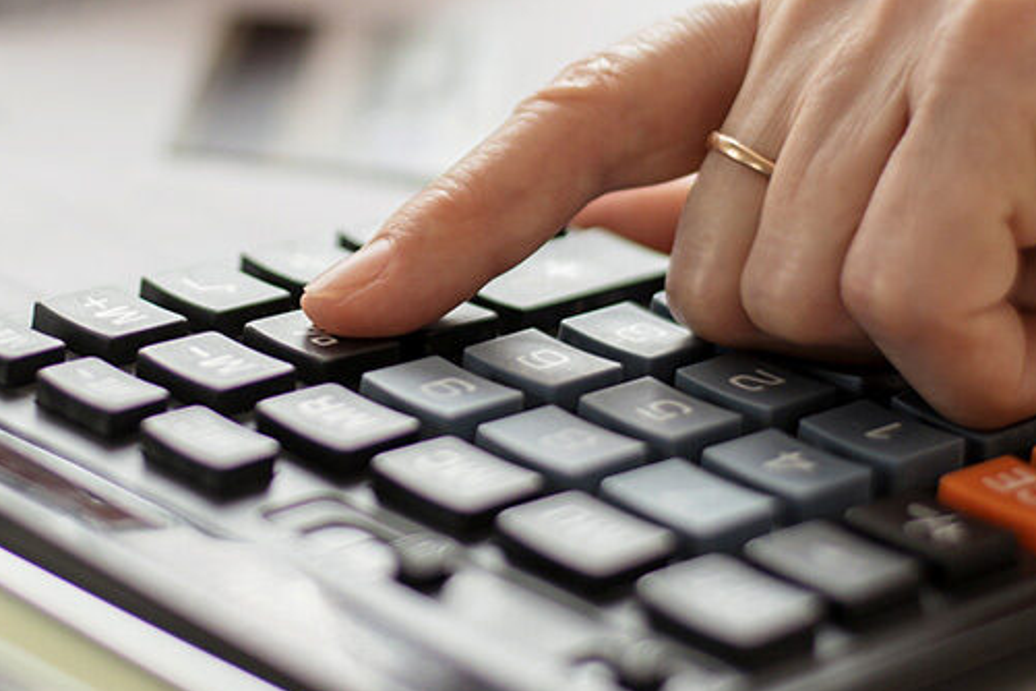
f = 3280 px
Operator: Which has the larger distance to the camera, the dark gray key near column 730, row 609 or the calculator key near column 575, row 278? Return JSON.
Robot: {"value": "calculator key"}
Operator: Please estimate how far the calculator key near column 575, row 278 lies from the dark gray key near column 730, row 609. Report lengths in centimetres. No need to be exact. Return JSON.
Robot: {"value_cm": 9}
